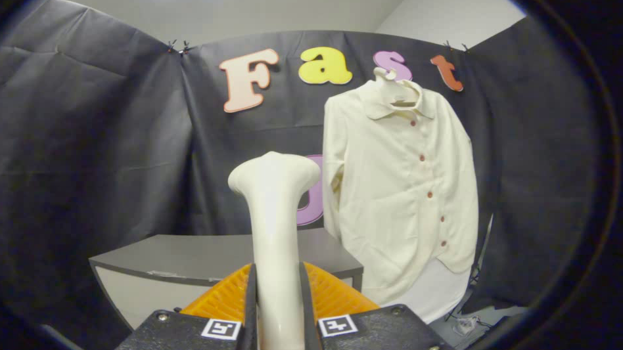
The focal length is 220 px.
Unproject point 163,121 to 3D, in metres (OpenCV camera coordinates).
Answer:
(-0.538, -0.230, 0.635)

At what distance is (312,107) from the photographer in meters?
0.83

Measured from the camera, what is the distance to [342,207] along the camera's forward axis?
0.45 metres

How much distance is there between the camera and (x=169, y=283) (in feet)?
0.81

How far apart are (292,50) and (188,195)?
0.87 m

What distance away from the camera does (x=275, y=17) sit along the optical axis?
1.72 metres

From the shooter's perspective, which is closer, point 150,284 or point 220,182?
point 150,284

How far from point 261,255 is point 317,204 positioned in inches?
28.42

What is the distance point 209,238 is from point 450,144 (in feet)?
2.37

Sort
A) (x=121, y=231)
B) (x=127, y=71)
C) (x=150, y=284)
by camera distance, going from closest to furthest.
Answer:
(x=150, y=284) → (x=121, y=231) → (x=127, y=71)

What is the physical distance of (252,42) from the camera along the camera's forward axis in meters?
0.85

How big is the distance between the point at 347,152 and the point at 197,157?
0.58m

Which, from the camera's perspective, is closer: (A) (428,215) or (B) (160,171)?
(A) (428,215)

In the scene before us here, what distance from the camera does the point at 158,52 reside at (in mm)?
620

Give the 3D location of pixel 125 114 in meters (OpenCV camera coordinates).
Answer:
(-0.598, -0.233, 0.481)

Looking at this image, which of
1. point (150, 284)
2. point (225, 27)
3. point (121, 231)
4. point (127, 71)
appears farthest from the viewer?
point (225, 27)

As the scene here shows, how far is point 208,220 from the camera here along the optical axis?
2.316 ft

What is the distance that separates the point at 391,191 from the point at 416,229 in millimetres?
124

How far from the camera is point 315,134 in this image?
0.83 m

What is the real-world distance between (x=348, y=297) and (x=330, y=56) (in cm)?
104.8

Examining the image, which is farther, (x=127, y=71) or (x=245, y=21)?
(x=245, y=21)

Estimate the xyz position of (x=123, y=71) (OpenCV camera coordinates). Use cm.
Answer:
(-62.9, -41.9, 43.8)

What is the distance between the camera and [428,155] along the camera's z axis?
1.599 ft
